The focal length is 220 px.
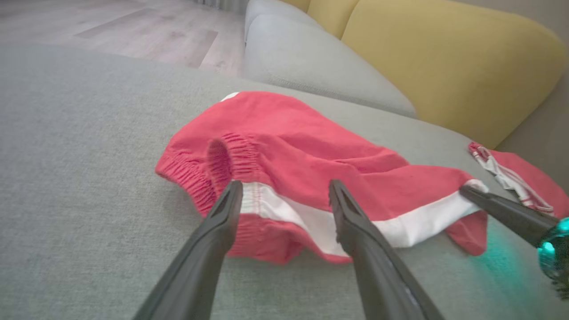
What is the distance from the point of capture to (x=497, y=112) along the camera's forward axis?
642mm

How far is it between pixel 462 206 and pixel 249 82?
35.3 cm

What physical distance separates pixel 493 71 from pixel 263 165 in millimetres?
777

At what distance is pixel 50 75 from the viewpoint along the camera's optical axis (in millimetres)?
244

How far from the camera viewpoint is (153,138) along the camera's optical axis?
207 millimetres

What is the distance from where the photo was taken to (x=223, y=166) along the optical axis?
0.153 metres

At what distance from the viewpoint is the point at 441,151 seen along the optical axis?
1.252ft

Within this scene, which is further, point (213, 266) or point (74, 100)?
point (74, 100)

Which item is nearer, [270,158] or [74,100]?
[270,158]

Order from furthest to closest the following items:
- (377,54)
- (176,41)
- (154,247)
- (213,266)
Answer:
(176,41), (377,54), (154,247), (213,266)

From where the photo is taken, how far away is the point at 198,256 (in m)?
0.066

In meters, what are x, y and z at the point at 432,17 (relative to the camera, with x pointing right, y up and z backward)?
(0.550, 0.564, -0.775)

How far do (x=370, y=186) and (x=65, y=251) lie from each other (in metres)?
0.232

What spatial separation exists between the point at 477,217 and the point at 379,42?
1086 millimetres

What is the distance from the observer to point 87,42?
1.145m

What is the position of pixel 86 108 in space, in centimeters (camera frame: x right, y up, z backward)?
(-20.2, 6.2, -21.3)

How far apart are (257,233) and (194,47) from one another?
1.770m

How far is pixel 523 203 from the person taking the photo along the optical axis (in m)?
0.331

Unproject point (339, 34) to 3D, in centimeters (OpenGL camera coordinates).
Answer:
(38.7, 95.2, -150.6)

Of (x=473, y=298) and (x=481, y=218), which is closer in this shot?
(x=473, y=298)

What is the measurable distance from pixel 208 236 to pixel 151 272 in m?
0.095

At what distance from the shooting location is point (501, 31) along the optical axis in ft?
1.821

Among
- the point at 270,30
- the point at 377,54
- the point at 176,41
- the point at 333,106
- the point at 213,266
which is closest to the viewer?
the point at 213,266
